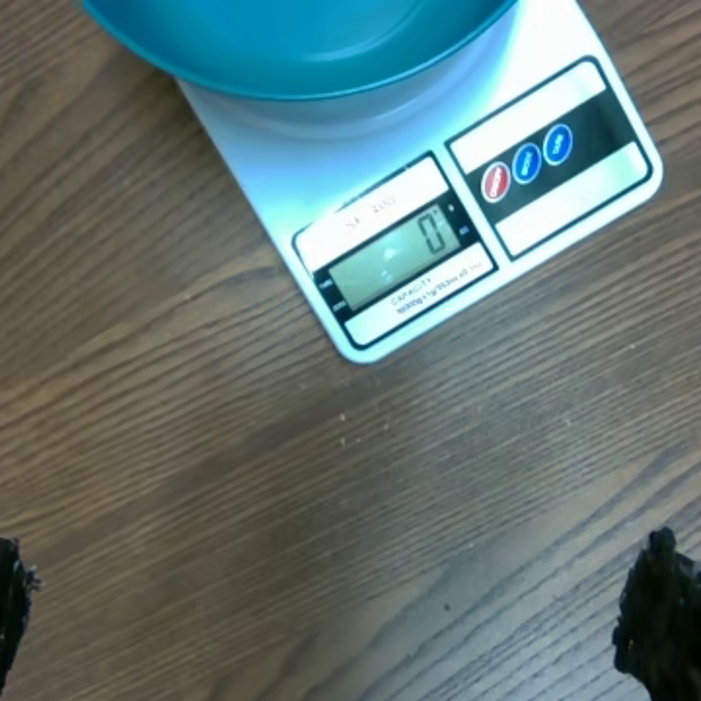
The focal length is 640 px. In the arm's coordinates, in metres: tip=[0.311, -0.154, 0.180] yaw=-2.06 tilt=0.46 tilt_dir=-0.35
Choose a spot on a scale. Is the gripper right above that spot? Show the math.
Scale: at (431, 182)
Going straight down, the gripper lands at: (360, 427)
Offset right in the picture ≈ 0.028 m
Offset up in the picture ≈ 0.102 m
Picture right, in the arm's axes = (cos(yaw), sin(yaw)) = (cos(-2.06), sin(-2.06)) = (-0.470, -0.883)
Picture up, in the arm's axes = (-sin(yaw), cos(yaw)) = (0.883, -0.470)
Move = offset right × picture right + offset up × picture up = 0.028 × (-0.470, -0.883) + 0.102 × (0.883, -0.470) = (0.077, -0.073) m
Target = tip + move = (0.311, -0.154) + (0.077, -0.073) = (0.388, -0.227) m
Distance to move = √(0.077² + (-0.073)²) = 0.106 m
Lined up (within 0.02 m)? 0.106 ≥ 0.02, so no
